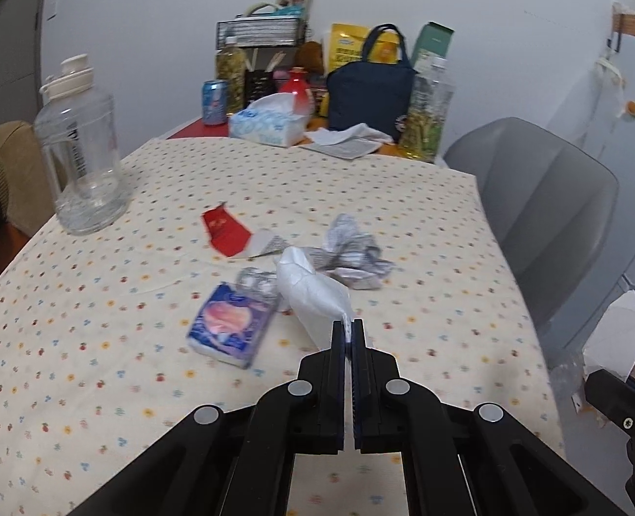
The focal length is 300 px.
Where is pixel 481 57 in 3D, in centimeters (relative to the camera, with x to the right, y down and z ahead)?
(52.9, -67.2, 72.3)

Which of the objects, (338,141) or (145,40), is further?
(145,40)

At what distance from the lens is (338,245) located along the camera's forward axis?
26.8 cm

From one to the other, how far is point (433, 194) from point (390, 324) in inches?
11.71

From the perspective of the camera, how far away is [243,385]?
202 mm

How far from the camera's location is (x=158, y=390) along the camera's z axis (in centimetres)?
18.7

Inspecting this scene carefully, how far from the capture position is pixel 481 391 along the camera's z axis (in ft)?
0.67

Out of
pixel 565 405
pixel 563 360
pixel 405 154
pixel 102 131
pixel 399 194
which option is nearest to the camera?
pixel 102 131

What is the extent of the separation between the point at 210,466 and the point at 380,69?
2.340 feet

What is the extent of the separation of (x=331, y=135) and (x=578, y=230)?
0.56 meters

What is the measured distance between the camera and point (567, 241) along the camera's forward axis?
44.8cm

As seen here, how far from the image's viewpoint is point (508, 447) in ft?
0.16

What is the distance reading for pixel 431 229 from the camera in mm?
382

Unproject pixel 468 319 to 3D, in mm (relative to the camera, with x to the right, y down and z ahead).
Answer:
(147, 62, 264)

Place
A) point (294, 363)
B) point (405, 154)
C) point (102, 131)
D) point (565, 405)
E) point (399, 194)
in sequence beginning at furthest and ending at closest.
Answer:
point (565, 405), point (405, 154), point (399, 194), point (102, 131), point (294, 363)

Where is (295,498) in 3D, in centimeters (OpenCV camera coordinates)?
(-1.8, 14.8, 14.2)

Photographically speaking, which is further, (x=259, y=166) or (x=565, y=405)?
(x=565, y=405)

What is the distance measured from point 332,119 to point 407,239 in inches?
16.82

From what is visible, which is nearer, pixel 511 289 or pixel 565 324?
pixel 511 289

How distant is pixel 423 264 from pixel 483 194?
0.48 metres

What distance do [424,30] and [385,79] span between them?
0.35m

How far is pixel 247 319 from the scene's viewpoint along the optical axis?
0.22 meters

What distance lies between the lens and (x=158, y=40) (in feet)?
2.55
